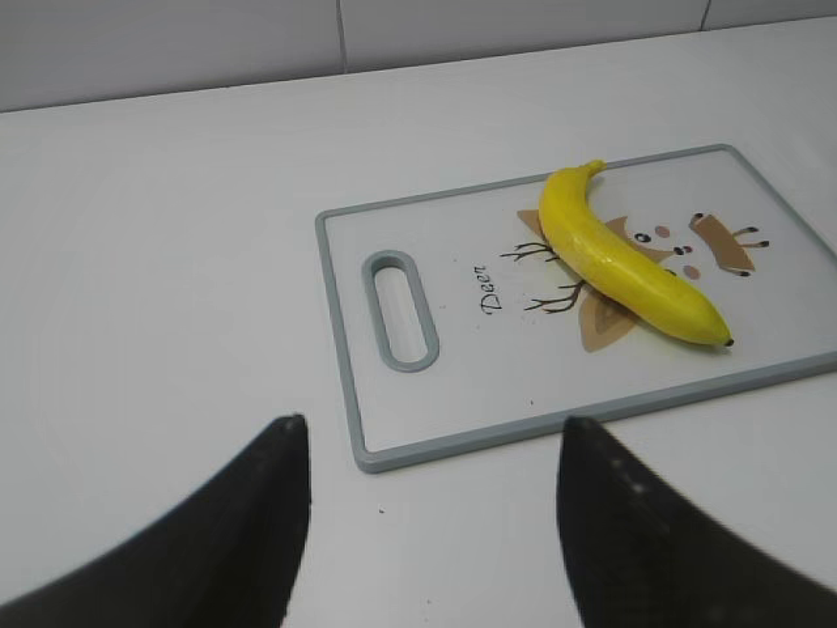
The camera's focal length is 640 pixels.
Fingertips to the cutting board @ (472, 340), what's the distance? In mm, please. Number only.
314
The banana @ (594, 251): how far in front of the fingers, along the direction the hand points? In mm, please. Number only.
321
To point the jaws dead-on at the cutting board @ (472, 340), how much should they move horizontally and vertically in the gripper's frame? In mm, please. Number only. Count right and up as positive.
[30, -108]
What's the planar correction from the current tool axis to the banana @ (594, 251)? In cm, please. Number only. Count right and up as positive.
[11.3, -5.4]
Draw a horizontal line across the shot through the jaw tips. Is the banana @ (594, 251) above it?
yes
